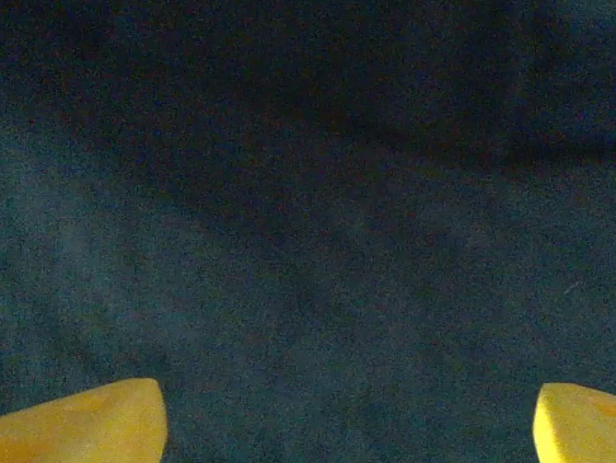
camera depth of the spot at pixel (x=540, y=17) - 231 millimeters.
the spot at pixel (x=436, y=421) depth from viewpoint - 228 millimeters.
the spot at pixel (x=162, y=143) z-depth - 196 millimeters.
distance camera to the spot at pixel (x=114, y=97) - 193 millimeters.
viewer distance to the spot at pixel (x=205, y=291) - 203 millimeters.
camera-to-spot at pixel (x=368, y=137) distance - 214 millimeters.
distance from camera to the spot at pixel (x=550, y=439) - 86 millimeters.
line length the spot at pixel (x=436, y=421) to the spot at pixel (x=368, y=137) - 133 millimeters.
